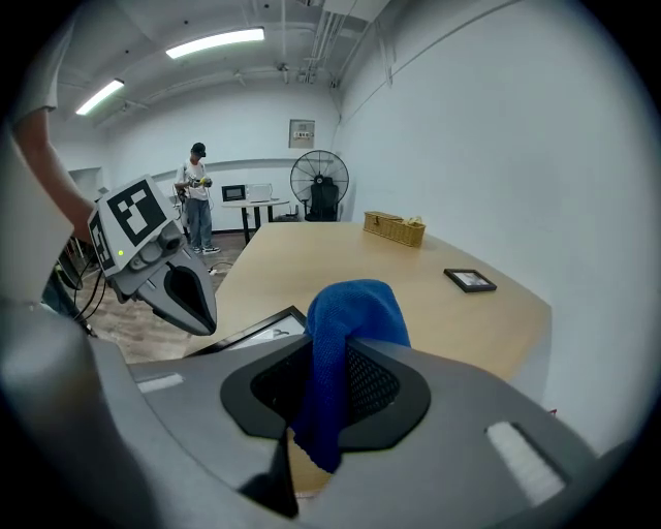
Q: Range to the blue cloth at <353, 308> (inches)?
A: 4.2 inches.
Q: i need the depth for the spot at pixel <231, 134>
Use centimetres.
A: 222.2 centimetres.
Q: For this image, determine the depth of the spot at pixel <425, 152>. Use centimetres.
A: 84.4 centimetres.
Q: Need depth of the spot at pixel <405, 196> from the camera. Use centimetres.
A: 112.4 centimetres.
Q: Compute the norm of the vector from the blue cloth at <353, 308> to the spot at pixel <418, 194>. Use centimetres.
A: 116.7 centimetres.
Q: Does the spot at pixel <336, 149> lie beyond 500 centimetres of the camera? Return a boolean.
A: False
